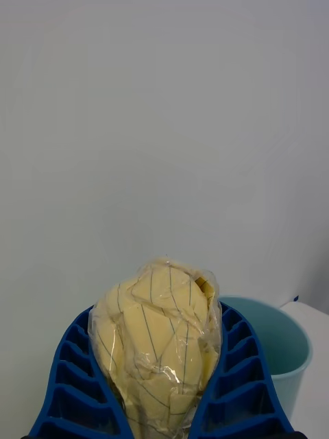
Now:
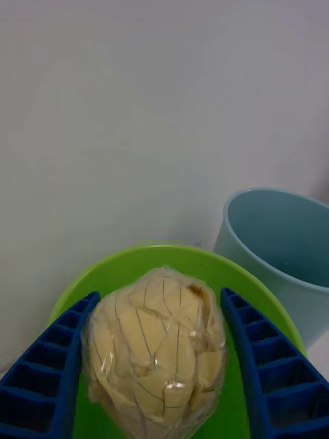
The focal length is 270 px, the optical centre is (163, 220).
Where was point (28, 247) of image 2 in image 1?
[42, 355]
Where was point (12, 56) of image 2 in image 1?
[44, 235]
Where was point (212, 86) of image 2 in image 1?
[175, 226]
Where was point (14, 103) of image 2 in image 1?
[42, 259]
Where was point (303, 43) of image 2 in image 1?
[242, 188]
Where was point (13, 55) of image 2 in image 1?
[44, 235]
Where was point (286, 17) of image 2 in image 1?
[221, 178]
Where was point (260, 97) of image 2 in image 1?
[216, 225]
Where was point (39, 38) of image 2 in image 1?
[59, 224]
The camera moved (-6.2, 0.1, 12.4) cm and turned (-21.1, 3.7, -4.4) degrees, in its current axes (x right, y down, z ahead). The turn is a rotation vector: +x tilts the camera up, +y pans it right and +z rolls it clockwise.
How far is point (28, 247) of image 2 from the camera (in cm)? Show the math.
In image 1: (42, 355)
Lens distortion: small
Without the rotation = (42, 355) rotated by (21.1, -3.7, 4.4) degrees = (28, 239)
Parallax in y = 239 − 247 = -8 px, too small to triangulate
Estimated depth ≈ 28.3 cm
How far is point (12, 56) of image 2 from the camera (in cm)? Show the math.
In image 1: (44, 235)
Lens distortion: small
Without the rotation = (44, 235) rotated by (21.1, -3.7, 4.4) degrees = (18, 120)
Parallax in y = 120 − 56 = 64 px
Pixels from centre = 120 − 220 = -100 px
Depth = (focal length × move down − pixels from centre × move ahead) ÷ parallax = (270 × 0.1 − (-100) × 12.4) ÷ 64 = (27 − (-1240)) ÷ 64 = 1267 ÷ 64 = 19.8 cm
